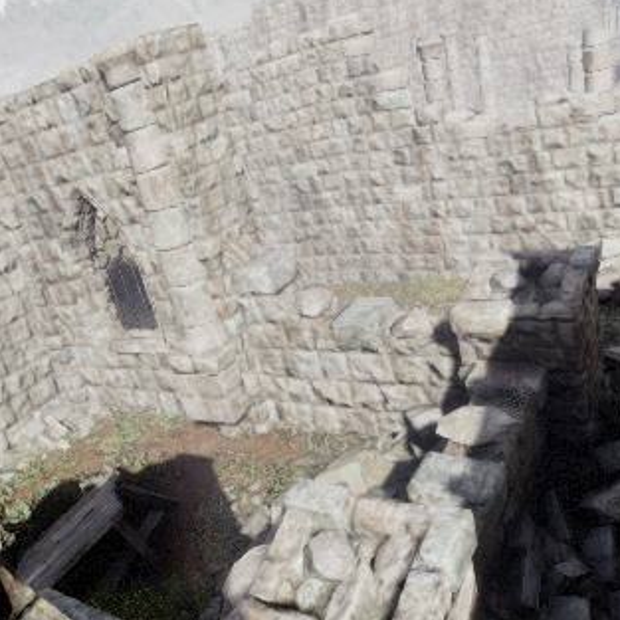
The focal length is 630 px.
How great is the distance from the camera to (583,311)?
793cm

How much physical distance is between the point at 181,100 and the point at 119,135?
1185 mm

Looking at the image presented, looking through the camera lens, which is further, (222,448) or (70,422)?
(70,422)

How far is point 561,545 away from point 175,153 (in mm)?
6786

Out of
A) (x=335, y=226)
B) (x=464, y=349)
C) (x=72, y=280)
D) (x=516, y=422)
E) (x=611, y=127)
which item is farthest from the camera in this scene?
(x=335, y=226)

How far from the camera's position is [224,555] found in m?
8.05

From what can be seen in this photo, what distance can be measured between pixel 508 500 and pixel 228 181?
599cm

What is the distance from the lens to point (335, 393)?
10.0 metres

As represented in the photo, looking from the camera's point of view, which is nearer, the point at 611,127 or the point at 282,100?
the point at 611,127

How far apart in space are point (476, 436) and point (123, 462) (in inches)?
250

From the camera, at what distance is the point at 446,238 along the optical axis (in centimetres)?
1513

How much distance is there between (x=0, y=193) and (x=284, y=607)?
9.99 metres

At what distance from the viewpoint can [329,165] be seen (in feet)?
51.7

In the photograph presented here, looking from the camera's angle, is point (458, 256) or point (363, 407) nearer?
point (363, 407)

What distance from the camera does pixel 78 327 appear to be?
12344 mm

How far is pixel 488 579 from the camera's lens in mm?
6273

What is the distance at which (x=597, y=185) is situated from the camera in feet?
43.6

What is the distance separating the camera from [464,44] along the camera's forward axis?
106 ft

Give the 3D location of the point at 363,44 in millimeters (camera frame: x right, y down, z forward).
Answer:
(1019, -5710, 14074)

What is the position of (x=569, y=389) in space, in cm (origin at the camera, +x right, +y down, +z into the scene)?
(285, 90, 799)

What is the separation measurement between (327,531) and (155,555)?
412 cm

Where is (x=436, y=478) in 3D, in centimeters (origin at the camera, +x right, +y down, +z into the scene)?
(117, 166, 662)

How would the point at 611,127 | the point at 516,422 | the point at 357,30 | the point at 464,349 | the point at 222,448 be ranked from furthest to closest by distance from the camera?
1. the point at 357,30
2. the point at 611,127
3. the point at 222,448
4. the point at 464,349
5. the point at 516,422
